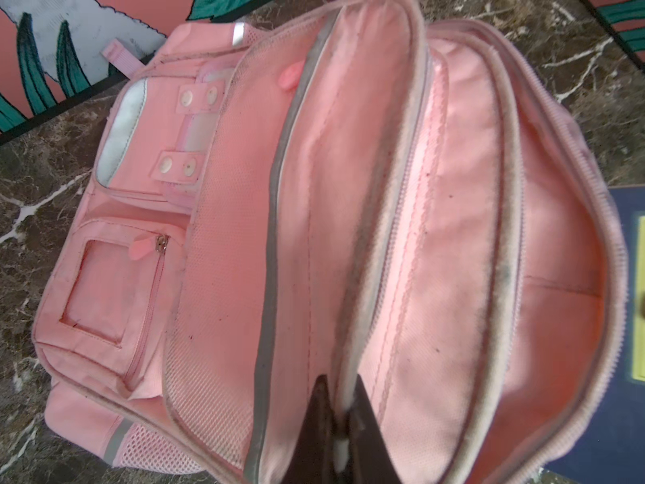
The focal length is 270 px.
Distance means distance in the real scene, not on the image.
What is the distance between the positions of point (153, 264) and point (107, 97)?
0.818ft

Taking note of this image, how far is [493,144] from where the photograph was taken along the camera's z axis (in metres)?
0.096

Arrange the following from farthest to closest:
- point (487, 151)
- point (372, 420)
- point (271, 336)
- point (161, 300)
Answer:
point (161, 300), point (271, 336), point (487, 151), point (372, 420)

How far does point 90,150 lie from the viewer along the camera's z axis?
1.107 ft

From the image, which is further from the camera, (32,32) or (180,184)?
(32,32)

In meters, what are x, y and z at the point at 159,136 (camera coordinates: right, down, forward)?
(-0.151, -0.092, 0.261)

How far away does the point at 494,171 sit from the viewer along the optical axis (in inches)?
3.71

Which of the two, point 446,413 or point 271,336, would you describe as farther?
point 271,336

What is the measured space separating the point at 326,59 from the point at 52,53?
399mm

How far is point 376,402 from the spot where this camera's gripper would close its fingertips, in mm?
22

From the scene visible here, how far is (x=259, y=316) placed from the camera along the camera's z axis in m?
0.137

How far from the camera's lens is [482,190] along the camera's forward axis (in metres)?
0.095

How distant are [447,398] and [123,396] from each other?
0.234 metres

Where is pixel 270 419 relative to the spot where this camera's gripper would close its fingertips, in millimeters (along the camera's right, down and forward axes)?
(-26, 20, 19)

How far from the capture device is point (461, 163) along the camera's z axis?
0.100m

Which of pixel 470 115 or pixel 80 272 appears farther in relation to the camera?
pixel 80 272

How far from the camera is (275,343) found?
12.1 centimetres

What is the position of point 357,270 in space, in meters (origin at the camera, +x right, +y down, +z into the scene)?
(0.012, 0.009, 0.092)

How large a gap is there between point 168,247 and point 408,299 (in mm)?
209

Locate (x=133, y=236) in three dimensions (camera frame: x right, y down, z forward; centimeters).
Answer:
(-16.1, -0.5, 24.4)

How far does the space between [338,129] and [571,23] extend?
0.494m

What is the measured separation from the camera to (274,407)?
115mm

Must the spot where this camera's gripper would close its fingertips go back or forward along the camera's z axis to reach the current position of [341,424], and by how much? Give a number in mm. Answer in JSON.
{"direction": "back", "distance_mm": 20}

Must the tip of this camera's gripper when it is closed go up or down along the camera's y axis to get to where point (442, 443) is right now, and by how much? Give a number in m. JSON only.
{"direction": "down", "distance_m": 0.024}

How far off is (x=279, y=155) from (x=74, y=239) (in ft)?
0.854

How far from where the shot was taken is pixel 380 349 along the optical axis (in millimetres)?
101

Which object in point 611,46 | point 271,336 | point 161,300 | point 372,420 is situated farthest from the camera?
point 611,46
